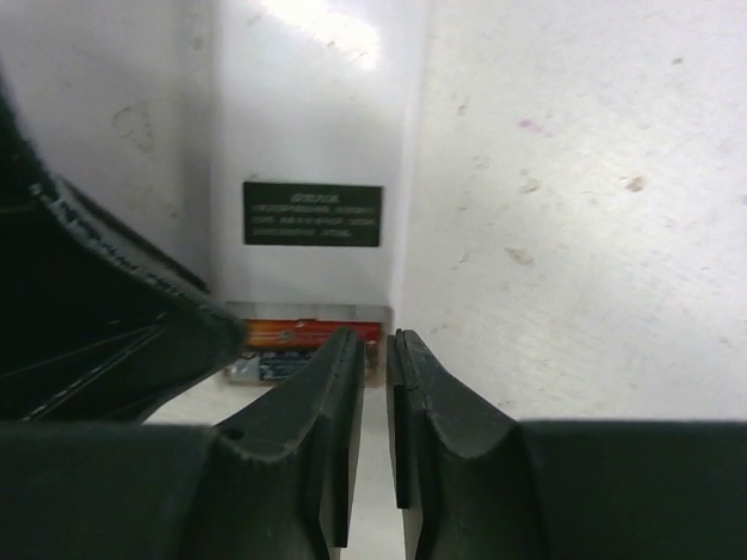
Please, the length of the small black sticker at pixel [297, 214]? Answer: Looks like 3.6 centimeters.
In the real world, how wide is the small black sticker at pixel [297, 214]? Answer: Looks like 1.6 centimeters.
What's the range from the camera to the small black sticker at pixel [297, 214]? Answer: I'd say 13.8 centimeters.
